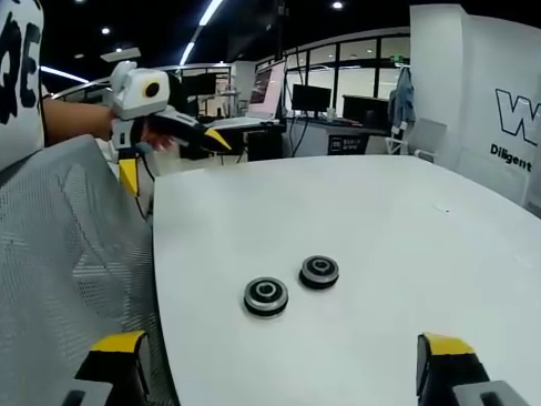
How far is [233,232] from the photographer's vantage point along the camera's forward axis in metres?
0.350

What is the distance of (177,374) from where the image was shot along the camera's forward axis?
14.3 centimetres

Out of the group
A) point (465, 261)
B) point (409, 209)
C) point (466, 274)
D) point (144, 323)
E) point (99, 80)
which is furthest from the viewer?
point (99, 80)

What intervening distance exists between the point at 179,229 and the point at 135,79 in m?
0.237

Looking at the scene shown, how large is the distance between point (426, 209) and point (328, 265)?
0.361 m

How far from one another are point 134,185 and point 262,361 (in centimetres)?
25.4

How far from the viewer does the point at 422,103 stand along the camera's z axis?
6.403 ft

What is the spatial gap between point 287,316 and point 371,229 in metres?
0.231

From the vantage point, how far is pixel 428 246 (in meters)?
0.317

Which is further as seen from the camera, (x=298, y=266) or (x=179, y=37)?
(x=179, y=37)

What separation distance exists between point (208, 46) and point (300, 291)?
4.865m

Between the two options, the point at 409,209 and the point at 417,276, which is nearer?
the point at 417,276

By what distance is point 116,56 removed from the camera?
2951mm

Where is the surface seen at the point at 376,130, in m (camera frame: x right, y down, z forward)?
(1.096, -0.786, 2.216)

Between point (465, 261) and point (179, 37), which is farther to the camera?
point (179, 37)

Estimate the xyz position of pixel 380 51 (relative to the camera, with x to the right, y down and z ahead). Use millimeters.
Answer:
(1642, -2375, 2772)

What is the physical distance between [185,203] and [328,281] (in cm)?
32.2

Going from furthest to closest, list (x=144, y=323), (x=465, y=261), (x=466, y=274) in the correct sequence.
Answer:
1. (x=465, y=261)
2. (x=466, y=274)
3. (x=144, y=323)

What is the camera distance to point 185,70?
4193 mm

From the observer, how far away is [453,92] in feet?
5.272

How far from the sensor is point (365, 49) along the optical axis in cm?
297.5

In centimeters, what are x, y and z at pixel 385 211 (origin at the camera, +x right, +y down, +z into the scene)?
(22.9, 1.3, 43.3)

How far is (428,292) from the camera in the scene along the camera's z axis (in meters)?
0.226
